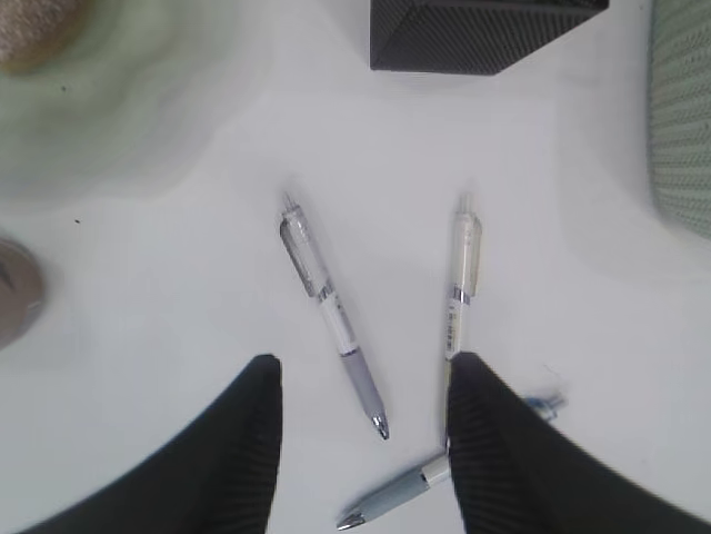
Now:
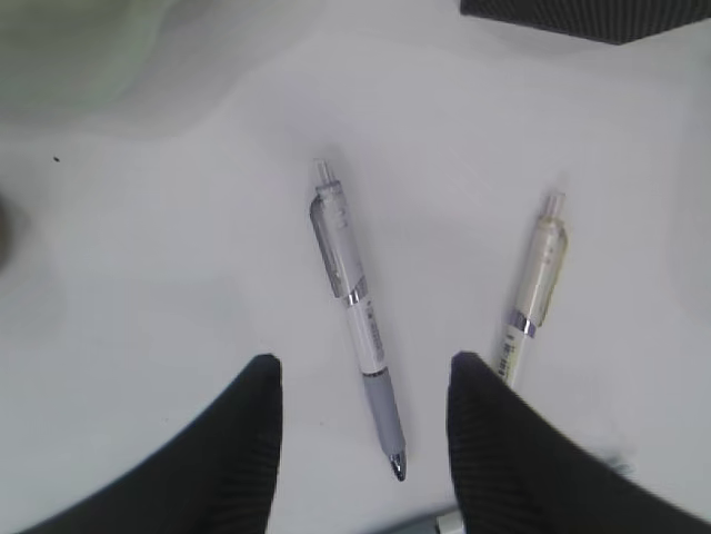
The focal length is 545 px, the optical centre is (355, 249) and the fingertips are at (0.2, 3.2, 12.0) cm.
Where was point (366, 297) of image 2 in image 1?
[333, 293]
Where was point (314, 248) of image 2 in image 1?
[287, 261]
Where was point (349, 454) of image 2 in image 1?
[340, 424]
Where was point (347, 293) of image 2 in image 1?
[318, 292]
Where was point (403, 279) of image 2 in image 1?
[361, 275]
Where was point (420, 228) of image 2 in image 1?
[368, 234]
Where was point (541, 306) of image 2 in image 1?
[471, 279]
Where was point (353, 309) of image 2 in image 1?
[325, 304]
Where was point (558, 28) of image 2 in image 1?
[445, 70]
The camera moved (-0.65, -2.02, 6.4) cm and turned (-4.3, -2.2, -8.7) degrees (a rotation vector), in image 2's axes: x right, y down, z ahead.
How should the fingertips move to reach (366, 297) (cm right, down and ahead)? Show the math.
Match in image 1: (333, 293)
Lens distortion: small
Corrected for the turn = (333, 293) rotated by (4.3, 2.2, 8.7) degrees = (351, 250)
Shift in y = 250 - 297 = -47 px
Pixels from centre = 250 - 249 = 1 px
Depth = (focal length * move down - pixels from centre * move ahead) / shift = (545 * (-2.02) - 1 * 6.4) / (-47) = (-1100.9 - 6.4) / (-47) = -1107.3 / (-47) = 23.6 cm
Right of the camera = (x - centre x) * depth / focal length = (366 - 355) * 23.6 / 545 = 0.5 cm
Down from the camera = (y - centre y) * depth / focal length = (297 - 249) * 23.6 / 545 = 2.1 cm
Offset = (right, down, depth) - fingertips = (0.5, 2.1, 23.6) - (0.2, 3.2, 12.0) = (0.3, -1.1, 11.6) cm
Would the fingertips close on that exact spot? no
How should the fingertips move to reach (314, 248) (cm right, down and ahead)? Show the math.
Match in image 1: (287, 261)
Lens distortion: small
Corrected for the turn = (287, 261) rotated by (4.3, 2.2, 8.7) degrees = (310, 211)
Shift in y = 211 - 248 = -37 px
Pixels from centre = 211 - 249 = -38 px
Depth = (focal length * move down - pixels from centre * move ahead) / shift = (545 * (-2.02) - (-38) * 6.4) / (-37) = (-1100.9 - (-243.2)) / (-37) = -857.7 / (-37) = 23.2 cm
Right of the camera = (x - centre x) * depth / focal length = (314 - 355) * 23.2 / 545 = -1.7 cm
Down from the camera = (y - centre y) * depth / focal length = (248 - 249) * 23.2 / 545 = 0.0 cm
Offset = (right, down, depth) - fingertips = (-1.7, 0.0, 23.2) - (0.2, 3.2, 12.0) = (-1.9, -3.2, 11.2) cm
Would the fingertips close on that exact spot? no
